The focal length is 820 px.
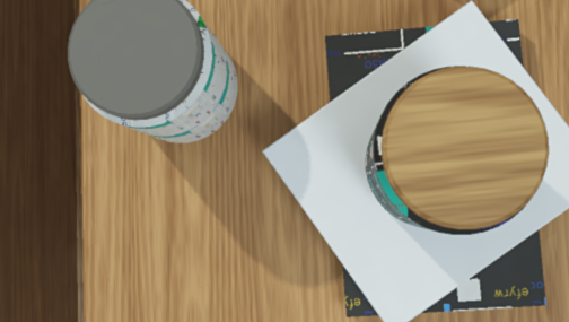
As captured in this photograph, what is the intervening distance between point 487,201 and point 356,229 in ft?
0.534

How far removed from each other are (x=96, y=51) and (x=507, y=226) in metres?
0.272

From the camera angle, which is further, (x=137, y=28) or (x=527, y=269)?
(x=527, y=269)

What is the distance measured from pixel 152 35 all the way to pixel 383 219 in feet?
0.612

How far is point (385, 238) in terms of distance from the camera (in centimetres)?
51.9

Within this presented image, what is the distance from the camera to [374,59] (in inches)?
22.04

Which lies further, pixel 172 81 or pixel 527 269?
pixel 527 269

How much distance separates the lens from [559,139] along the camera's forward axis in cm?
51.5

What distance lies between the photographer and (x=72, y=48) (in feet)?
1.472

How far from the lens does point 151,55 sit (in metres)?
0.445

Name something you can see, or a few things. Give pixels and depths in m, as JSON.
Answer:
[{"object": "jar", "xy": [457, 150], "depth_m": 0.368}]

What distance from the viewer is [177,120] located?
1.553ft

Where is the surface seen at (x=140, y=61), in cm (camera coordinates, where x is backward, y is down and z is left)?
(-44.6, -5.5, 7.9)

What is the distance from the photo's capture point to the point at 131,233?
58.7 centimetres

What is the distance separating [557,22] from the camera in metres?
0.575

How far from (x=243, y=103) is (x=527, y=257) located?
0.222 metres

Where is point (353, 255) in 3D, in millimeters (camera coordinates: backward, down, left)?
(-520, 60, -44)
